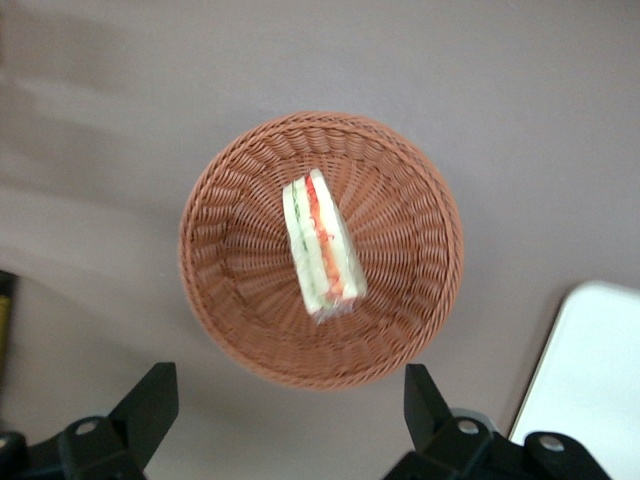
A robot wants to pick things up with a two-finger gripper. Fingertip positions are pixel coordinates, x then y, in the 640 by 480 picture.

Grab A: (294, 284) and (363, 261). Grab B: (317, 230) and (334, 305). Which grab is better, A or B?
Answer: A

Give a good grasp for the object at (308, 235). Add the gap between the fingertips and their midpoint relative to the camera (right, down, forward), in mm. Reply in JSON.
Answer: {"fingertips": [[292, 287], [360, 249]], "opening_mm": 71, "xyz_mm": [3, 21, 354]}

